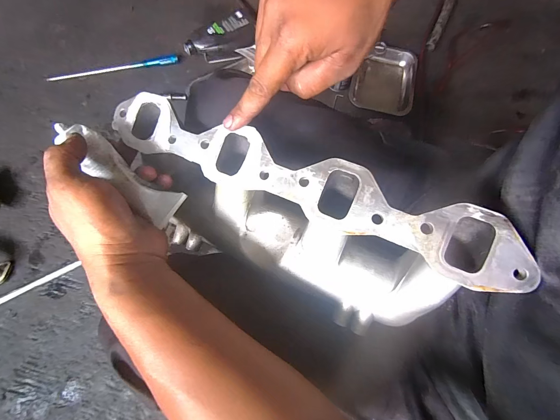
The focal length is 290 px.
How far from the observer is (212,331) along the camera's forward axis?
0.747 feet

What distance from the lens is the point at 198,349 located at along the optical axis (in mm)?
208

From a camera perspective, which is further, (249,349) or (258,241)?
(258,241)

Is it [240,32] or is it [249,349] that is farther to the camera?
[240,32]

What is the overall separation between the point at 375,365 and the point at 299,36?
0.34m

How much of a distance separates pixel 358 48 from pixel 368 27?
0.01 metres

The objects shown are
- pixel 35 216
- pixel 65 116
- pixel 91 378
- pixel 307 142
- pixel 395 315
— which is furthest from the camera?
pixel 65 116

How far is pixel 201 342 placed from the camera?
0.696 feet

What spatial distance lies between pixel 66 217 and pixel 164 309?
102 millimetres

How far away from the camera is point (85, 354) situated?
0.68 m

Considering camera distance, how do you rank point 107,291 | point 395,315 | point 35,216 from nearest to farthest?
point 107,291 < point 395,315 < point 35,216

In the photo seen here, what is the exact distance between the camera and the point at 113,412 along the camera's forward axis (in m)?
0.64

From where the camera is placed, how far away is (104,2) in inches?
38.74

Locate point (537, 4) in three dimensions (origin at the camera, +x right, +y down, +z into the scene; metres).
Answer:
(0.943, -0.752, 1.047)

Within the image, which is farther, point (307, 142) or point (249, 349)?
point (307, 142)

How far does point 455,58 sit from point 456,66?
32 mm

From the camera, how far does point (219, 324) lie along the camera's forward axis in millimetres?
238

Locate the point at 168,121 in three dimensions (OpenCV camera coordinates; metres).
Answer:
(-0.113, -0.090, 0.291)

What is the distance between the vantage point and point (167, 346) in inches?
8.07

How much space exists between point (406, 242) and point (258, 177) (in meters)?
0.14

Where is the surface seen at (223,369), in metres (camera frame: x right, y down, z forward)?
(-0.040, 0.114, 0.205)

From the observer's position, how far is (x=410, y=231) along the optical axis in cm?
23.0

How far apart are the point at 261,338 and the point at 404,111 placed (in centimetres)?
76.7
